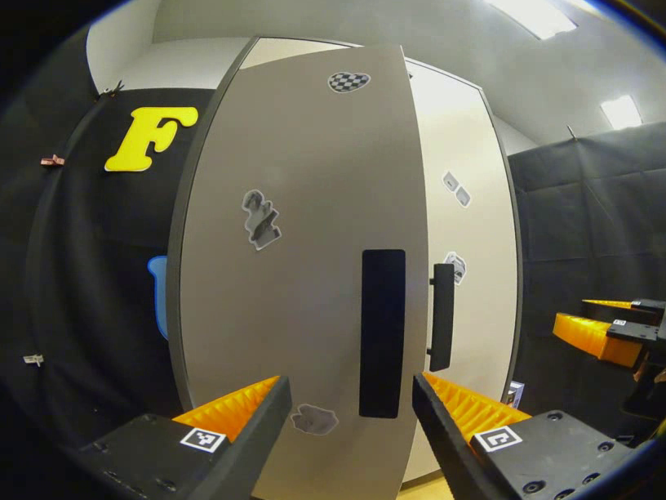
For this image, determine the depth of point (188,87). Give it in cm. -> 71.6 centimetres
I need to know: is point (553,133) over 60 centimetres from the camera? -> Yep
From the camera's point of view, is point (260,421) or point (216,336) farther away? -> Point (216,336)
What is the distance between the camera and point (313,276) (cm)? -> 21.1 centimetres
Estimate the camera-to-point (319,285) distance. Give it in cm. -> 20.9 centimetres
